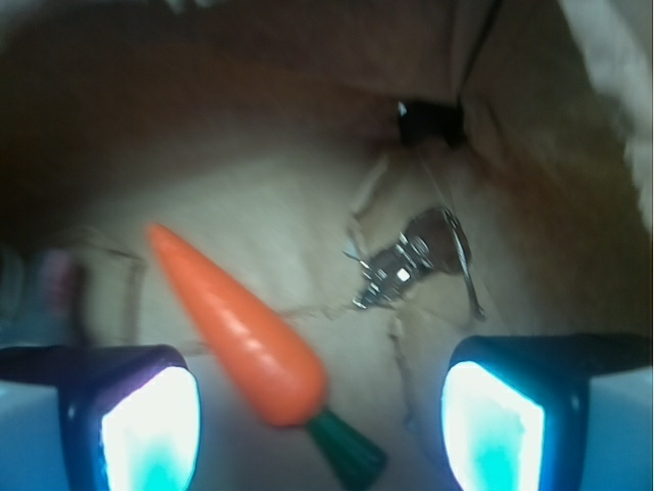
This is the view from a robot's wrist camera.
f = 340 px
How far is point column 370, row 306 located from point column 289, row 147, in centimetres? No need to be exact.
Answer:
Approx. 8 centimetres.
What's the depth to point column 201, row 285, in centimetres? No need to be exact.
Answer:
Approx. 13 centimetres.
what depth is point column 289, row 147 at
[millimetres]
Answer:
Approx. 163 millimetres.
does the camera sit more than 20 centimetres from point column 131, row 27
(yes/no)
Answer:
No.
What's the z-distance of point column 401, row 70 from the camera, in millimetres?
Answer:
Approx. 113 millimetres.
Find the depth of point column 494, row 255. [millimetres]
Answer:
Approx. 157 millimetres.
